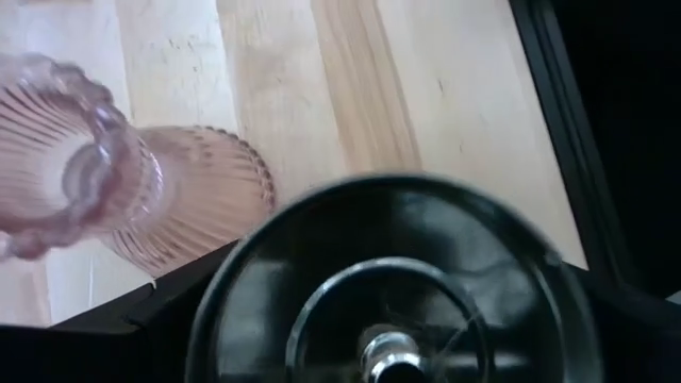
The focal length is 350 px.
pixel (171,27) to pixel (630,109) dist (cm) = 22.3
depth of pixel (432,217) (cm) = 8.0
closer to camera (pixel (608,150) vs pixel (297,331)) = pixel (297,331)
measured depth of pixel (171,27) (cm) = 15.9
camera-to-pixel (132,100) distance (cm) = 15.3
